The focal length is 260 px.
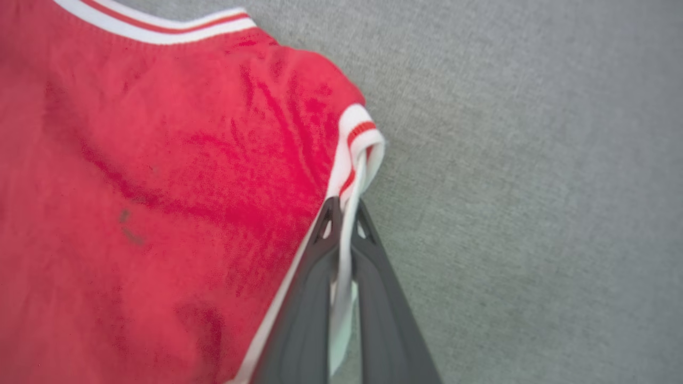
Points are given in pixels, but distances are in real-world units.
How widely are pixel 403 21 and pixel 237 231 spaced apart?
5.18 inches

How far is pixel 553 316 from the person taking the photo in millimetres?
129

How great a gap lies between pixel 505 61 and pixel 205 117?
5.99 inches

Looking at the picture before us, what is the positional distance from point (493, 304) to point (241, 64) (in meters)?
0.169

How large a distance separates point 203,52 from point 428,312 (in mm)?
167

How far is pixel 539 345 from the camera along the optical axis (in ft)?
0.422

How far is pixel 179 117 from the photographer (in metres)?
0.122

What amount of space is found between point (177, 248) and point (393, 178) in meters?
0.107

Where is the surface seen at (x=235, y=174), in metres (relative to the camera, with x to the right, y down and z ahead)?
(-0.049, -0.007, 0.122)

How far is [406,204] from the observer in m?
0.126

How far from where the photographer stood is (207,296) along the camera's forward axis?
0.119m

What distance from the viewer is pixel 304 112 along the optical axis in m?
0.116

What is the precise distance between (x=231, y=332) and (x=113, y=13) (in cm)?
16.8

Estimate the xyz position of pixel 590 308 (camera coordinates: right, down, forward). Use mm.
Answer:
(132, 63, 130)

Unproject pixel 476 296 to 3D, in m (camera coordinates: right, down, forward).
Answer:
(0.068, 0.053, 0.127)

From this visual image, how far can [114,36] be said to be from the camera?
12.4 centimetres

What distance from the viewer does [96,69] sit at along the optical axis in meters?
0.122

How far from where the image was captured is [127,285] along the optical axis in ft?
0.388
